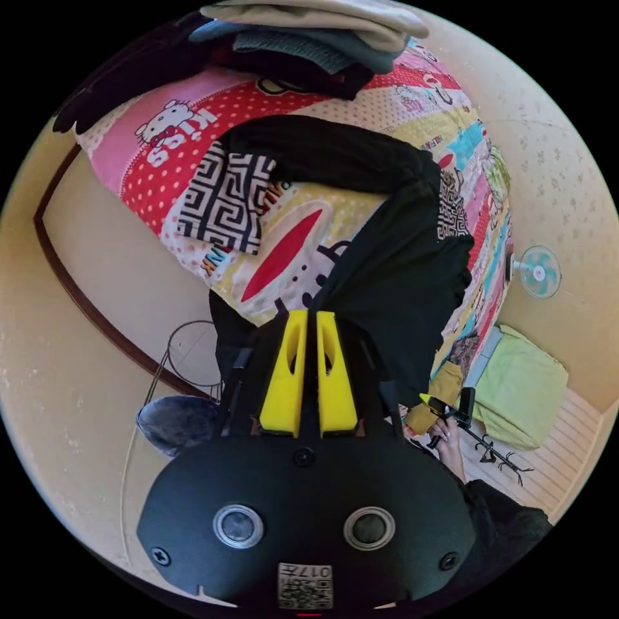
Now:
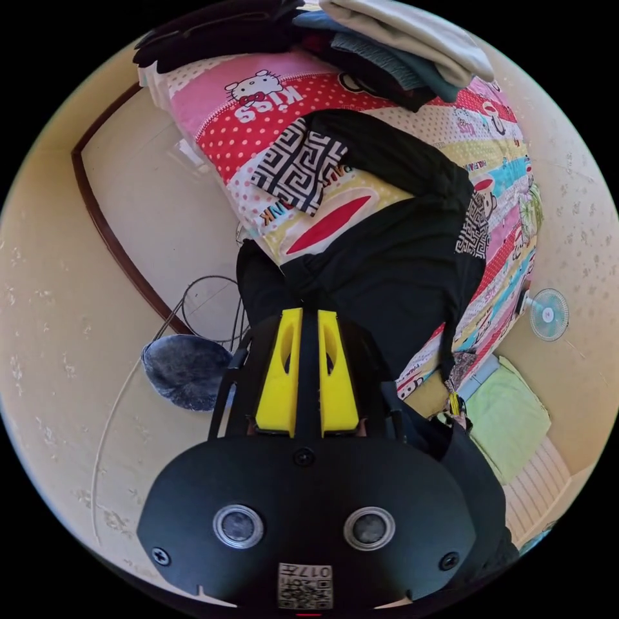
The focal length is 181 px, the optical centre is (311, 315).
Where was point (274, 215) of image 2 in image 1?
[214, 263]
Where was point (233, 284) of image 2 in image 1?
[213, 326]
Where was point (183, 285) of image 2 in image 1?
[165, 337]
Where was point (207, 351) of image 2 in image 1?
[196, 409]
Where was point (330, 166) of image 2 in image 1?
[259, 189]
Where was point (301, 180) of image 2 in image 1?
[232, 214]
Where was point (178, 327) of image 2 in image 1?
[169, 380]
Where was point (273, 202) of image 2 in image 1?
[208, 249]
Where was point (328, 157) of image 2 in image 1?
[254, 179]
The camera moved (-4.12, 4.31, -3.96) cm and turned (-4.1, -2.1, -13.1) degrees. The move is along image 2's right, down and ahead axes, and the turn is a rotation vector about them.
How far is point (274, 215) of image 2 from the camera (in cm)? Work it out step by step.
In image 1: (214, 263)
Lens distortion: too large to triangulate
Depth by eye ≈ 24.4 cm
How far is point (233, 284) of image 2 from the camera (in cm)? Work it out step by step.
In image 1: (213, 326)
Lens distortion: too large to triangulate
Depth by eye ≈ 85.2 cm
